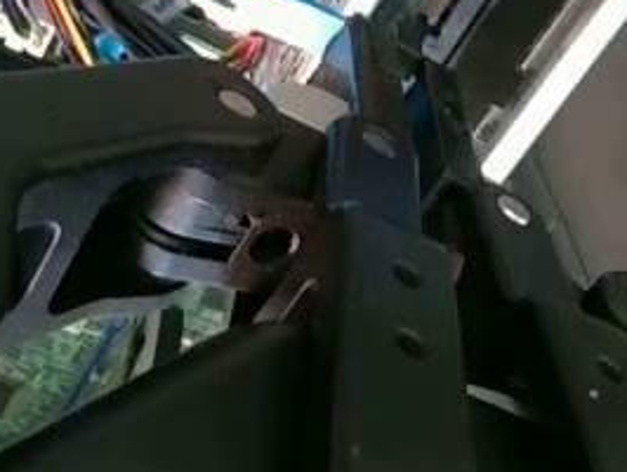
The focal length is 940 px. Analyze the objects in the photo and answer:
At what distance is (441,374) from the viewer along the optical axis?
0.083 meters

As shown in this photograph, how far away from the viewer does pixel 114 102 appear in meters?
0.100

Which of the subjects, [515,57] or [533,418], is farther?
[515,57]

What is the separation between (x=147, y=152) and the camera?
98 mm

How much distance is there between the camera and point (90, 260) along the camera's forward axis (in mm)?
107

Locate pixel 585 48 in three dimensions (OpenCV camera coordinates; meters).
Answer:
(0.050, -0.035, 0.169)

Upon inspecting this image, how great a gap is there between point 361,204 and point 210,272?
2.0 centimetres

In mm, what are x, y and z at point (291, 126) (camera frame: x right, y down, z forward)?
(-3, -15, 123)

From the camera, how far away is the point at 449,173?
0.131 meters

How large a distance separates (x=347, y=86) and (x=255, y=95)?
0.025 metres

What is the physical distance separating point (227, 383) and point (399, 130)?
5.8cm

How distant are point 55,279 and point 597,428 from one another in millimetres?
56

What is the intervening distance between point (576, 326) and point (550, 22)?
8.6 cm

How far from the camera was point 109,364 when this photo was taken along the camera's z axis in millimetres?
366

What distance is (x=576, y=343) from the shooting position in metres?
0.096

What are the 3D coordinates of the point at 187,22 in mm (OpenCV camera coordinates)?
(-37, -62, 267)

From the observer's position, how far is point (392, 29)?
16.0cm

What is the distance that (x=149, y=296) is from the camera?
0.362ft
